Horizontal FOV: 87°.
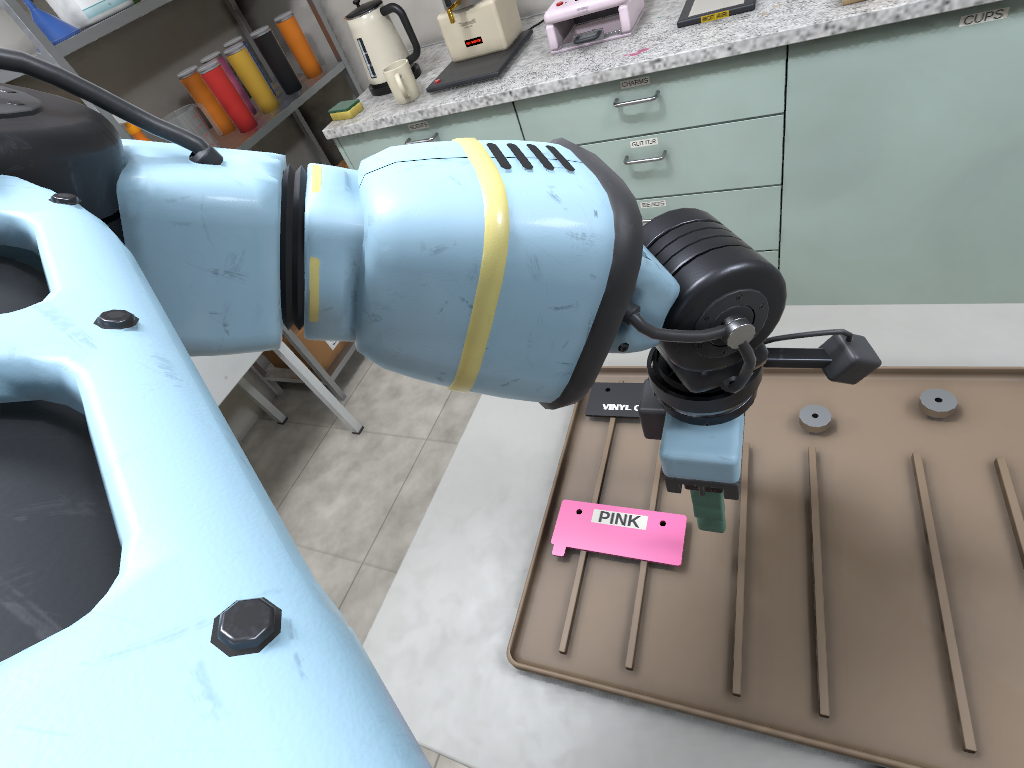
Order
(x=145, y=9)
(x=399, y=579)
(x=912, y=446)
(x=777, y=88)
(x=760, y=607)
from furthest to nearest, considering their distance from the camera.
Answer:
(x=145, y=9), (x=777, y=88), (x=399, y=579), (x=912, y=446), (x=760, y=607)

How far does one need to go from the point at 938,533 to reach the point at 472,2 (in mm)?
1615

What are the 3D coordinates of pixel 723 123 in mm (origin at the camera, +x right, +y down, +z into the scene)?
(507, -625, 1284)

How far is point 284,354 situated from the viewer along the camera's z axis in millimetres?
1693

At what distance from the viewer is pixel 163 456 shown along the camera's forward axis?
65 mm

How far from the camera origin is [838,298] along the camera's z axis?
153.9cm

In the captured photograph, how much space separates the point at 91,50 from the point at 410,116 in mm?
1077

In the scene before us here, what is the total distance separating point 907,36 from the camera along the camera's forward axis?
104.8 cm

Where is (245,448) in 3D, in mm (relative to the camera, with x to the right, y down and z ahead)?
(-1084, 262, 2178)

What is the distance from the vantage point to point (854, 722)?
365 millimetres

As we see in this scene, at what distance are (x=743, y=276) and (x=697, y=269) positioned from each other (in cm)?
2.1

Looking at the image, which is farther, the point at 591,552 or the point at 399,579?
the point at 399,579

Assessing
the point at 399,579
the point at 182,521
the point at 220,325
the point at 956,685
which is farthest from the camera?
the point at 399,579

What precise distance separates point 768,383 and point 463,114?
126.2 cm

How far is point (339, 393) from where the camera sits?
7.065ft

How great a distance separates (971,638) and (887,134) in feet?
3.954

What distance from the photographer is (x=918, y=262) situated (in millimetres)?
1382

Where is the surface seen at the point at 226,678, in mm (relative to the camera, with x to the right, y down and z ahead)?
(-24, 25, 46)

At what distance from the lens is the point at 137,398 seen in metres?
0.073

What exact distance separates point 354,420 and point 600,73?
1379 mm

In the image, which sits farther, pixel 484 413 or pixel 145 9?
pixel 145 9

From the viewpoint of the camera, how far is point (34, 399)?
79mm

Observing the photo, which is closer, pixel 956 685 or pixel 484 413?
pixel 956 685
